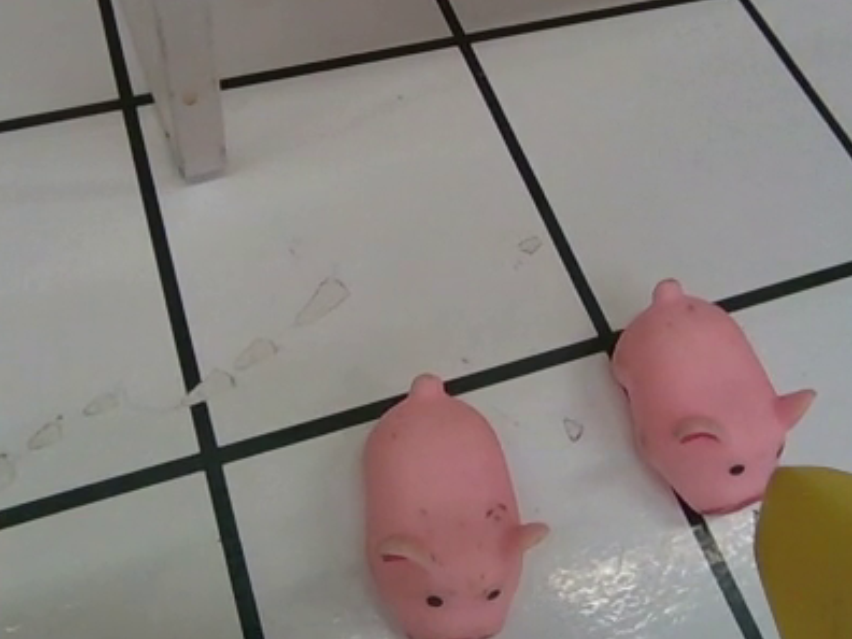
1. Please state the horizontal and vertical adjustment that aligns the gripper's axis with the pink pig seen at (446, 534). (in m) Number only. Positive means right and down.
[0.015, 0.055]
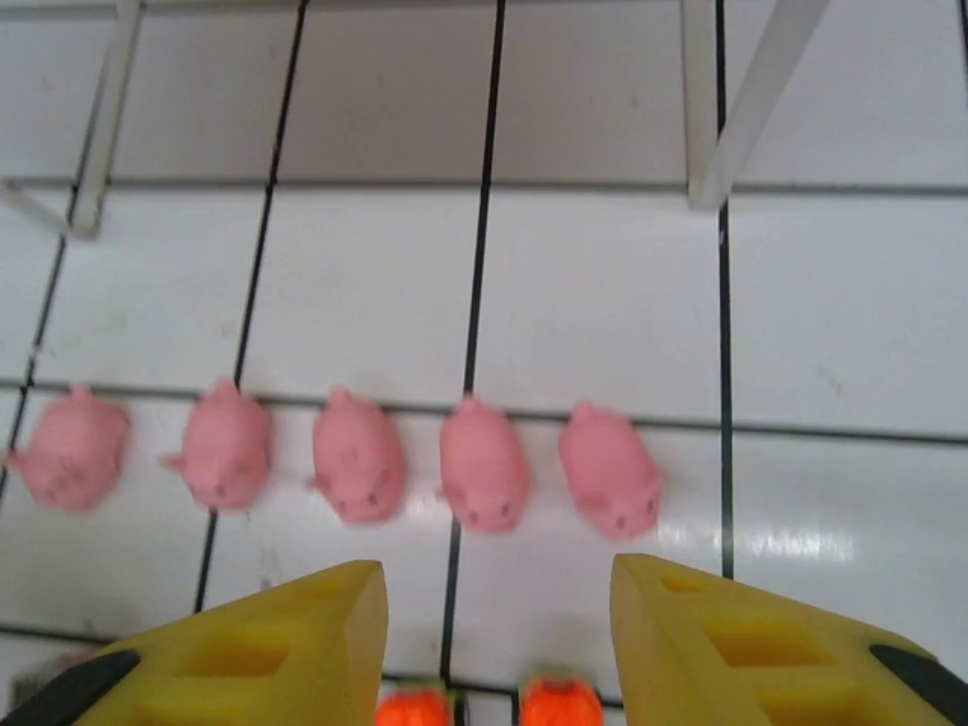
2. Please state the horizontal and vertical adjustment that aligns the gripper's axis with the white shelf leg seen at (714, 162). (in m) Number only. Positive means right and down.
[0.083, -0.043]
